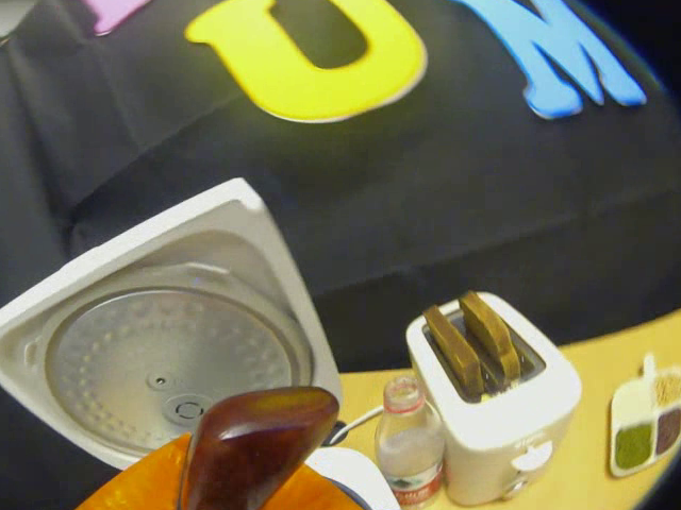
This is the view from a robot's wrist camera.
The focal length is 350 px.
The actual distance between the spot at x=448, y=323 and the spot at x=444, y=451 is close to 5.3 inches.
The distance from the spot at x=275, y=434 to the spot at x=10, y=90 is 41.9 inches.
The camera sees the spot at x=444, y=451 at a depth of 9.6 inches.
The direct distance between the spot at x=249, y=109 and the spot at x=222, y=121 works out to 2.2 inches.
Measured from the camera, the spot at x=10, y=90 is 19.4 inches away.
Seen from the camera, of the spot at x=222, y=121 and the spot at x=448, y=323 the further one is the spot at x=222, y=121.
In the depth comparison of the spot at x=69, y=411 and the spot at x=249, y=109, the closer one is the spot at x=69, y=411.
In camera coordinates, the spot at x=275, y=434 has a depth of 2.5 inches.
